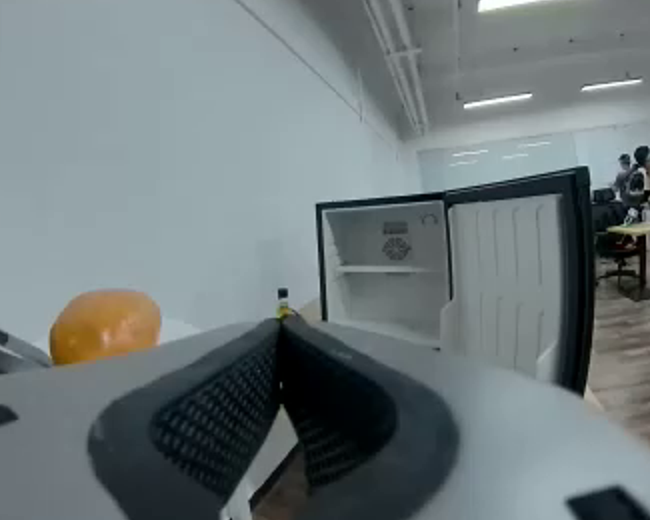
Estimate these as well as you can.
(1) Distance of the spot at pixel (439, 231) from the lens? Report lengths in cm. Roughly is fine.
Solution: about 96 centimeters
(2) Distance of the spot at pixel (521, 73) from the lens? Report lengths in cm. Roughly is fine.
Solution: about 349 centimeters
(3) Distance of the spot at pixel (233, 57) from the lens? Report lengths in cm. Roughly is fine.
Solution: about 88 centimeters
(4) Distance of the spot at pixel (239, 83) from the lens? Report lengths in cm. Roughly is fine.
Solution: about 93 centimeters
(5) Distance of the spot at pixel (357, 15) from the lens? Report lengths in cm. Roughly is fine.
Solution: about 225 centimeters
(6) Distance of the spot at pixel (85, 87) from the lens? Report lengths in cm. Roughly is fine.
Solution: about 44 centimeters
(7) Where along the depth axis is the spot at pixel (445, 267), counting from the camera? Report lengths in cm. Roughly is fine.
Solution: about 86 centimeters
